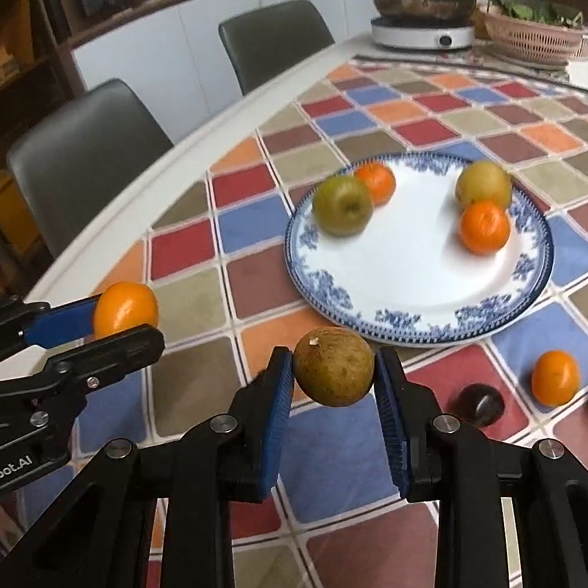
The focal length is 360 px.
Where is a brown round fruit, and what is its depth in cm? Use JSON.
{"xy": [334, 366], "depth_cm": 9.9}
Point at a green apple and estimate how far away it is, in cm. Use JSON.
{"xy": [343, 205], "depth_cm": 26.9}
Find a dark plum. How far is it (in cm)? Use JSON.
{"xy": [482, 404], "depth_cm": 16.5}
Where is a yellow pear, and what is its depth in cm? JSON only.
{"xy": [483, 185], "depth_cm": 25.9}
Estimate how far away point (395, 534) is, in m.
0.143
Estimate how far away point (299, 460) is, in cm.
17.9
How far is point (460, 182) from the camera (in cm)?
27.7
